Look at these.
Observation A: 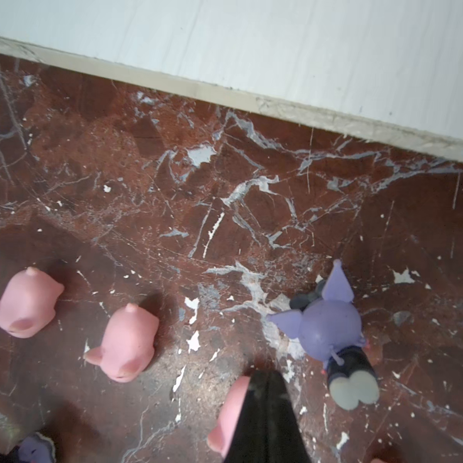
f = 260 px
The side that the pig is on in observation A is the left.
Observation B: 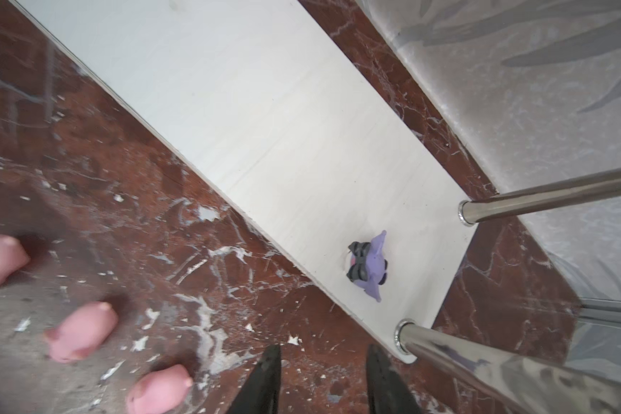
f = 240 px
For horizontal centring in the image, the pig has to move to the right.
